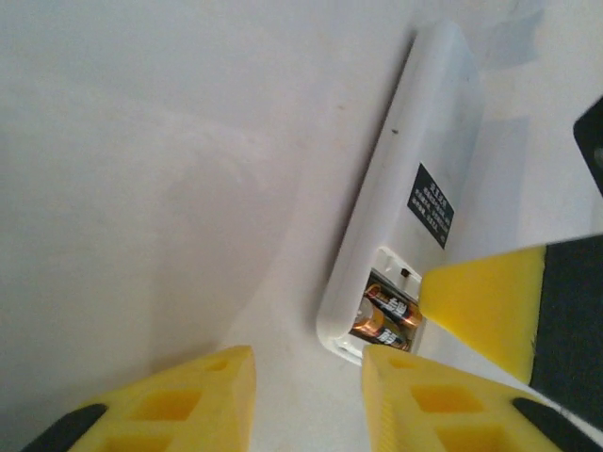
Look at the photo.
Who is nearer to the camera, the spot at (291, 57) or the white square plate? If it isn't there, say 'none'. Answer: none
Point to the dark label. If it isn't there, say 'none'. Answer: (431, 206)
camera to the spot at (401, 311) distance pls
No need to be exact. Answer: 130 mm.
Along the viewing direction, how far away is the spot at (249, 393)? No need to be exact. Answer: 90 mm.
